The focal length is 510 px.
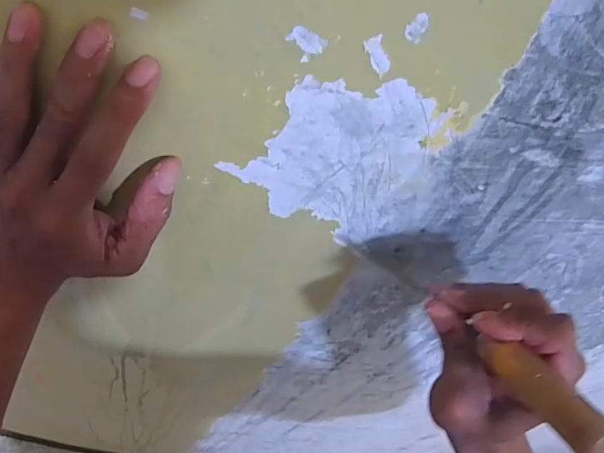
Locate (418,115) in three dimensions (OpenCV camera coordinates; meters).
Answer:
(0.052, -0.048, 0.216)

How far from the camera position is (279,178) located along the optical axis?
0.829 ft

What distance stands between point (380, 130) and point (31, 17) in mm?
155

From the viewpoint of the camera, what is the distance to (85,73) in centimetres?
17.7

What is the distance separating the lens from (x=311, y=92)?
205 millimetres

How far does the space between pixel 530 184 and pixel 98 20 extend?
225 mm

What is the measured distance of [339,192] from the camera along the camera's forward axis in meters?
0.262

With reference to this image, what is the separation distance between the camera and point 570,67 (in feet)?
0.616

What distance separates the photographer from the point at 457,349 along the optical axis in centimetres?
24.3

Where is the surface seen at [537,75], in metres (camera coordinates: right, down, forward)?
(0.102, -0.063, 0.193)

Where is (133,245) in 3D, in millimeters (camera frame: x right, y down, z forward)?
(-84, 10, 245)

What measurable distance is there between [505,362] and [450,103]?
11.8cm

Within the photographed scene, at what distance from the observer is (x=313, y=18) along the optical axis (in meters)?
0.175

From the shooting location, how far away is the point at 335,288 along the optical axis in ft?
1.153

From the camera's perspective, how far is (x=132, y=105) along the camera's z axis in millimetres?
186

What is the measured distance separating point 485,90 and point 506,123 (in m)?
0.025
